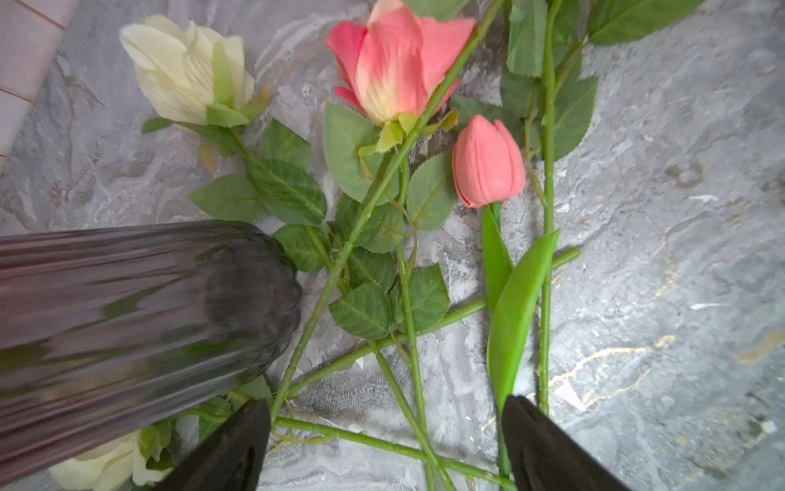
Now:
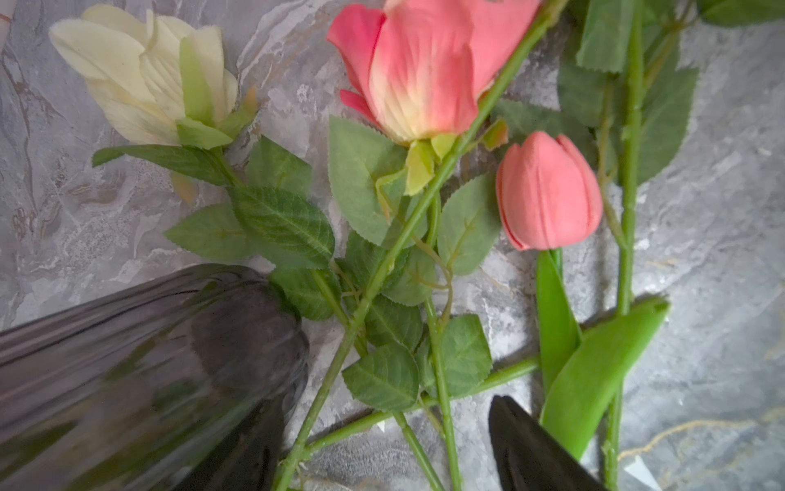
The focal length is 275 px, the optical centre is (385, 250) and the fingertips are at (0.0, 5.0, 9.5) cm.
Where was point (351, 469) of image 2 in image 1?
[334, 404]
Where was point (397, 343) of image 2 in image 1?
[373, 282]
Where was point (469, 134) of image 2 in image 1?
[427, 115]
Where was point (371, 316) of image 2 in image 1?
[354, 265]
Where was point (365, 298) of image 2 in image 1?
[348, 241]
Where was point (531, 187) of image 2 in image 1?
[471, 154]
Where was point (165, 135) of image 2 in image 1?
[196, 115]
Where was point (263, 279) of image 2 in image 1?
[267, 236]
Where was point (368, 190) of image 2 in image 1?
[354, 158]
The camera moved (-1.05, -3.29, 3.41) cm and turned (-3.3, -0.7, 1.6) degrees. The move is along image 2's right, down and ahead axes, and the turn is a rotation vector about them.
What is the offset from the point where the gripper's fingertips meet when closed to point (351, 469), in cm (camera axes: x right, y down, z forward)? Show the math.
In image 1: (334, 404)
Lens distortion: small
Corrected for the turn = (334, 404) rotated by (3.3, 0.7, -1.6) degrees = (343, 385)
Parallax in y = 385 - 469 = -84 px
Pixels from centre = 385 - 250 = 135 px
Depth = (focal length * move down - pixels from centre * move ahead) / parallax = (275 * (-3.29) - 135 * 3.41) / (-84) = (-904.75 - 460.35) / (-84) = -1365.1 / (-84) = 16.3 cm
Right of the camera: about -2.0 cm
Down from the camera: about 12.2 cm
From the fingertips = (right, down, depth) - fingertips = (-2.0, 12.2, 16.3) - (0.0, 5.0, 9.5) = (-2.0, 7.2, 6.8) cm
Between the fingers? no
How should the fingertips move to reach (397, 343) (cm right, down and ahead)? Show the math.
In image 1: (373, 282)
Lens distortion: small
Corrected for the turn = (373, 282) rotated by (3.3, 0.7, -1.6) degrees = (377, 266)
Parallax in y = 266 - 343 = -77 px
Pixels from centre = 266 - 250 = 16 px
Depth = (focal length * move down - pixels from centre * move ahead) / parallax = (275 * (-3.29) - 16 * 3.41) / (-77) = (-904.75 - 54.56) / (-77) = -959.31 / (-77) = 12.5 cm
Right of the camera: about 0.6 cm
Down from the camera: about 3.9 cm
From the fingertips = (right, down, depth) - fingertips = (0.6, 3.9, 12.5) - (0.0, 5.0, 9.5) = (0.6, -1.1, 3.0) cm
Between the fingers? no
